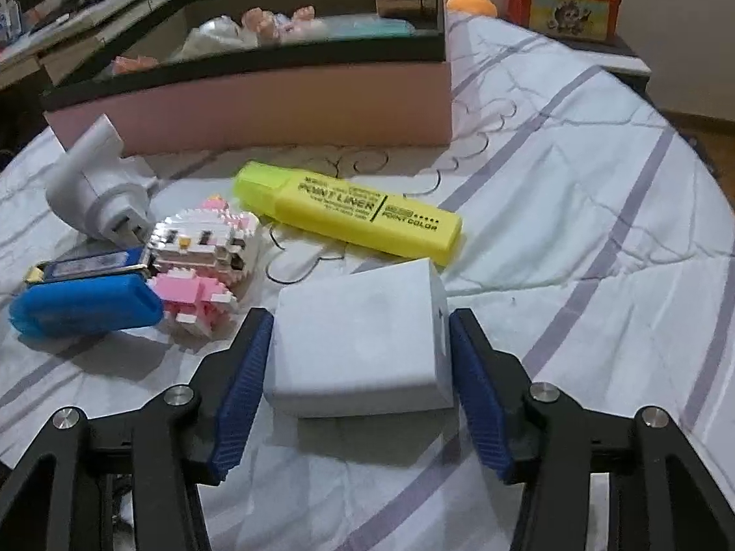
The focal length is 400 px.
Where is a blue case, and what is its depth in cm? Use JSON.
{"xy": [86, 306], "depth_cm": 11.8}
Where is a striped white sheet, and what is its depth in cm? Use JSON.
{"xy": [594, 228], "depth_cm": 14.2}
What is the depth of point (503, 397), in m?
0.07
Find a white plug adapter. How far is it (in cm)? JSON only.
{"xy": [99, 188], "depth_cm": 16.1}
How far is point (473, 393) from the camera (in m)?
0.09
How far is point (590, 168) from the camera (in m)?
0.17
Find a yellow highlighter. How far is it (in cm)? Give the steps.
Pixel: (353, 208)
Endpoints: (339, 242), (354, 183)
Size in the image = √((354 - 339)² + (242 - 183)²) = 61 px
Real size ≈ 2.4 cm
Depth = focal length × real size / size in the image = 400 × 2.4 / 61 = 15.7 cm
